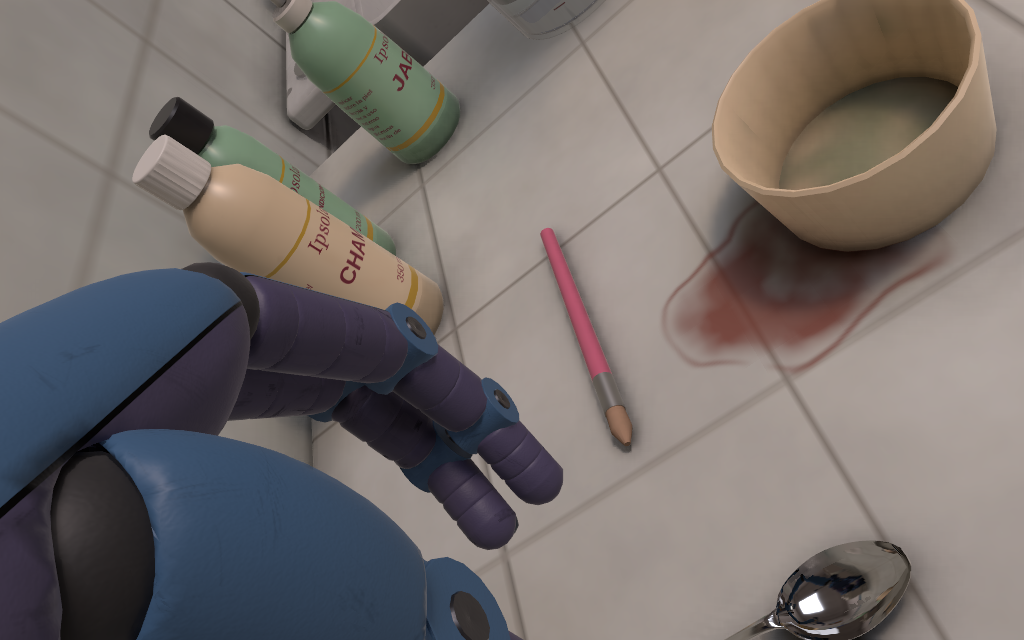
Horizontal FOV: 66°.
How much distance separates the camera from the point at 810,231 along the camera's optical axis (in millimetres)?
313

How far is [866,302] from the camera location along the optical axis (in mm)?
303

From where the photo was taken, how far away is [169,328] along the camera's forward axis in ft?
0.343

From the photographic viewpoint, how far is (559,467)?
0.203 metres

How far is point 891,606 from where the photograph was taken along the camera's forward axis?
242 mm

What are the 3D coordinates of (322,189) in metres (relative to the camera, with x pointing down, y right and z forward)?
(-0.086, -0.124, 0.515)

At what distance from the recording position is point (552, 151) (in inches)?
19.08

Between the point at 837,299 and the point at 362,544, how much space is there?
0.263 metres

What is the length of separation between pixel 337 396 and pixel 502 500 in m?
0.052

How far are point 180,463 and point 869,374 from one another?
0.265 m

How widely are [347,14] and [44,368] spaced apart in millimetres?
483

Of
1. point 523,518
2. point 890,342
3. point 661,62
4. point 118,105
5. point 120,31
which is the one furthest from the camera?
point 120,31

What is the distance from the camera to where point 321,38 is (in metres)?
0.508

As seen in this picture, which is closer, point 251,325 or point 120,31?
point 251,325

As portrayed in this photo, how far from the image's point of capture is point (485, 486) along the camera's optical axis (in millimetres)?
205

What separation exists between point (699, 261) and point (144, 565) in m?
0.318

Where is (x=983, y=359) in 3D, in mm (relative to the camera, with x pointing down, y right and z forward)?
(13, 160, 266)

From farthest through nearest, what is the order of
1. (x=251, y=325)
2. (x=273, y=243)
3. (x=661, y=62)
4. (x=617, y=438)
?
(x=661, y=62) → (x=273, y=243) → (x=617, y=438) → (x=251, y=325)

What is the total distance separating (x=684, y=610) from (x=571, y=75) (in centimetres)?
34.5

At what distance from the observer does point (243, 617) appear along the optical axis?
8.4 cm

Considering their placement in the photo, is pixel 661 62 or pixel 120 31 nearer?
pixel 661 62

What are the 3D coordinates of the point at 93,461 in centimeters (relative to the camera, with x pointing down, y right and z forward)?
(1.5, -4.4, 8.3)

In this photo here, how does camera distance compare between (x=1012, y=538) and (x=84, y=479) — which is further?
(x=1012, y=538)
